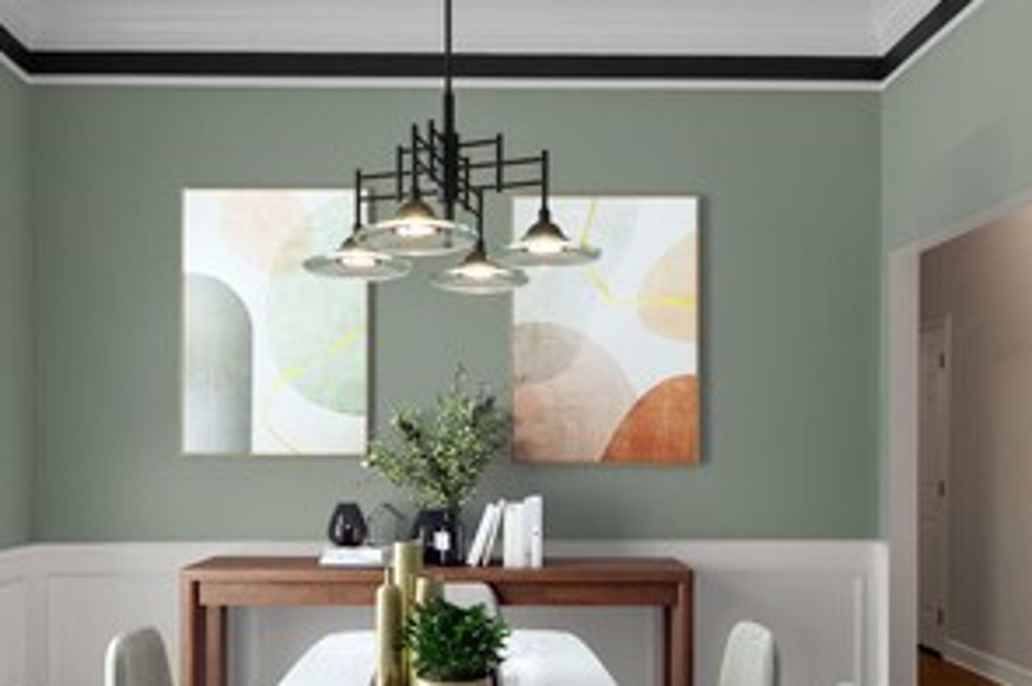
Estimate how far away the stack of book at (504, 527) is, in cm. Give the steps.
Edges: (465, 556), (544, 555)
Real size ≈ 28.4 cm
Size in pixels = √((544 − 465)² + (556 − 555)²) = 79 px
Focal length ≈ 1130 px
Depth = focal length × real size / size in pixels = 1130 × 28.4 / 79 = 406.2 cm
